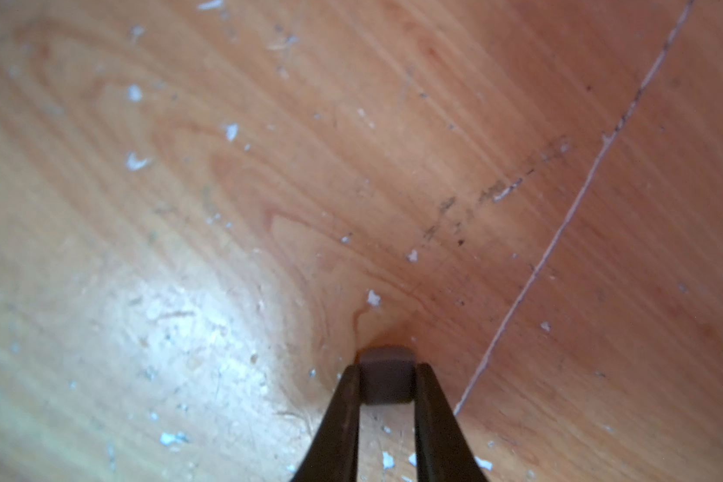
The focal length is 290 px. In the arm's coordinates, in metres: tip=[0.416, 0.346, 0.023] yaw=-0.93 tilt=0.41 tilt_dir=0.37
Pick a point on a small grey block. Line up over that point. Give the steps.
Small grey block: pixel (387, 378)
Going straight down, the gripper lands at: (391, 382)
Error right in the image ≈ -0.001 m
Error up in the image ≈ 0.002 m
Image right, in the arm's axes = (cos(yaw), sin(yaw)) = (cos(-0.93), sin(-0.93)) = (0.598, -0.802)
Image up, in the arm's axes = (-sin(yaw), cos(yaw)) = (0.802, 0.598)
Move = error right × image right + error up × image up = -0.001 × (0.598, -0.802) + 0.002 × (0.802, 0.598) = (0.001, 0.002) m
New position = tip + move = (0.416, 0.346) + (0.001, 0.002) = (0.417, 0.348) m
Distance to move = √(0.001² + 0.002²) = 0.002 m
Lined up to begin with (within 0.02 m)? 0.002 < 0.02, so yes
